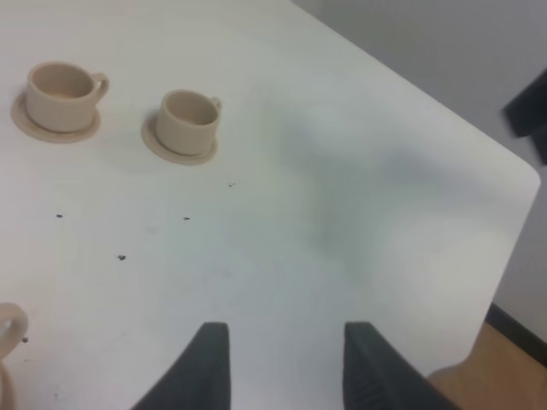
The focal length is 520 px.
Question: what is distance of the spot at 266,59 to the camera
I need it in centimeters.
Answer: approximately 67.7 cm

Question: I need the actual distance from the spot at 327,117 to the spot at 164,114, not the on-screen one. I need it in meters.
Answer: approximately 0.233 m

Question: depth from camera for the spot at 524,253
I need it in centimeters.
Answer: approximately 127.5 cm

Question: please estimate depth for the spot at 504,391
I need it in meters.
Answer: approximately 1.458 m

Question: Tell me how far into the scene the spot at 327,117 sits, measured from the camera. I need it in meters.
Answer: approximately 0.637 m

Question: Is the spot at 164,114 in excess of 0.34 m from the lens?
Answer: yes

